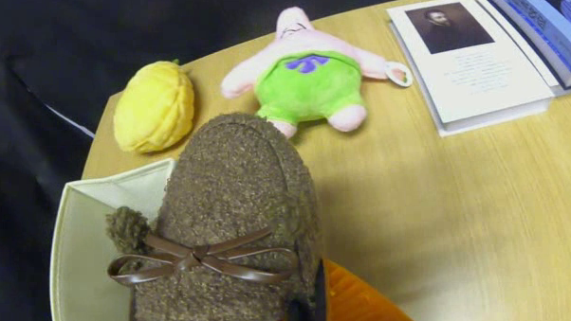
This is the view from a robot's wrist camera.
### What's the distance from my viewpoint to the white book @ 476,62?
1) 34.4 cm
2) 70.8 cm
1) 34.4 cm

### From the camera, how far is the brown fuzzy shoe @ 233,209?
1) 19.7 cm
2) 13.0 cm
2) 13.0 cm

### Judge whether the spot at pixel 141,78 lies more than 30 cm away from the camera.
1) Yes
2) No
1) Yes

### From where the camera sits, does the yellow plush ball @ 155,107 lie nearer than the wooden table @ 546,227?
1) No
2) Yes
1) No

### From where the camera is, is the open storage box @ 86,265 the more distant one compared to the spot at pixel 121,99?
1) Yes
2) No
2) No

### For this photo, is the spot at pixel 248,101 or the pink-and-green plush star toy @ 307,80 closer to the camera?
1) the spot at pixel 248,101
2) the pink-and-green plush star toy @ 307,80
2) the pink-and-green plush star toy @ 307,80

